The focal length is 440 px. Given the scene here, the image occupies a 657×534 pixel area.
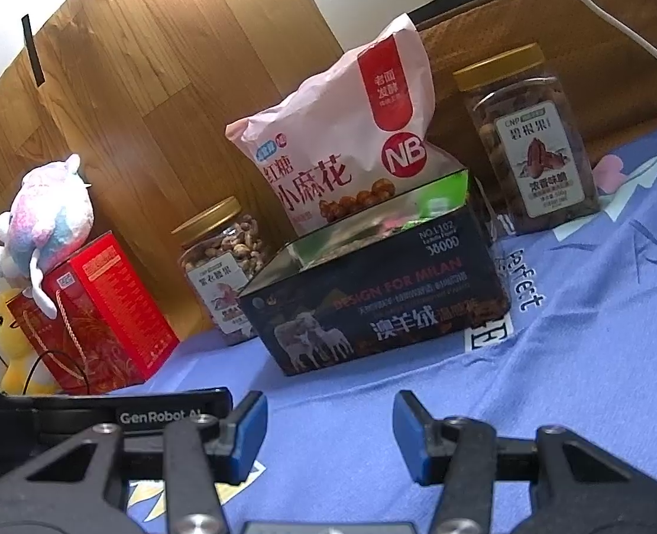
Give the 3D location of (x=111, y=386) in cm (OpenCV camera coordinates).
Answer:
(-30.5, 16.4, 54.8)

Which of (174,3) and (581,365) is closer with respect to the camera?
(581,365)

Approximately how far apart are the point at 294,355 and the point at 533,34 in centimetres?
39.4

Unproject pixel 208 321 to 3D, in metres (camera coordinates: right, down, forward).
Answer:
(-0.172, 0.077, 0.614)

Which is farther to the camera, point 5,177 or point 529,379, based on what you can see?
point 5,177

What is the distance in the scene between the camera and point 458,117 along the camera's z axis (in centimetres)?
42.5

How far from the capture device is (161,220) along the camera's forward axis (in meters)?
0.574

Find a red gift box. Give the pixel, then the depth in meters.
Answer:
[103,312], 0.500 meters

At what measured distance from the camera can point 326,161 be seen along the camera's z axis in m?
0.419

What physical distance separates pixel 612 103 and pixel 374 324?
0.362 meters

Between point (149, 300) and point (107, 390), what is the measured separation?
0.476ft

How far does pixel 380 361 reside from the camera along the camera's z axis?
320 mm

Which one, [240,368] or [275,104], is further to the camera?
[275,104]

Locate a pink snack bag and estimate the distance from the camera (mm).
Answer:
(339, 147), 412 mm

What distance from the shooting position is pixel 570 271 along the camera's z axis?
28.3 centimetres

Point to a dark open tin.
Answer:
(368, 306)

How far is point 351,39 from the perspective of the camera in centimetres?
43.6

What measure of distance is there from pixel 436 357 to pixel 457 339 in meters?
0.020

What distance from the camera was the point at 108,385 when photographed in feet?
1.802

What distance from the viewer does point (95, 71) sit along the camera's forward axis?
1.607ft
